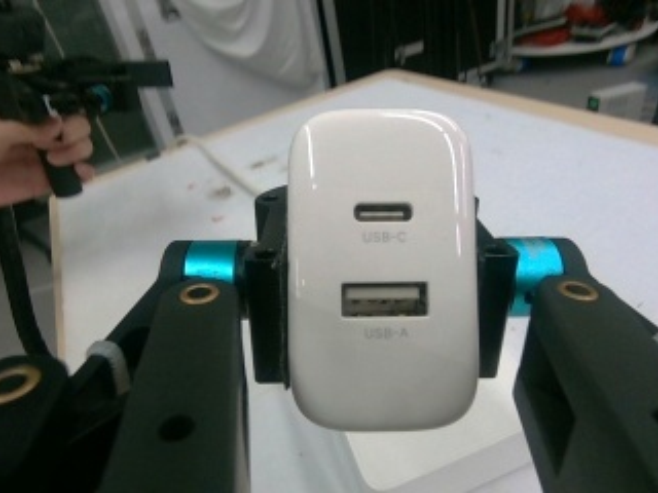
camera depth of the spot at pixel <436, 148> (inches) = 3.2
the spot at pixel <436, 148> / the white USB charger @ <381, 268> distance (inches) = 1.0
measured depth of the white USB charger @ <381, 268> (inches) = 3.2
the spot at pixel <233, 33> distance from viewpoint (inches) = 71.4
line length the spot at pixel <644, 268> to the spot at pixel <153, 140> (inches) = 83.8
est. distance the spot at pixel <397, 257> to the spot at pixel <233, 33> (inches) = 77.9
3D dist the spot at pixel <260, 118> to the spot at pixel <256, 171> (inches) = 7.4
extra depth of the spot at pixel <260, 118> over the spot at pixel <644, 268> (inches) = 15.0
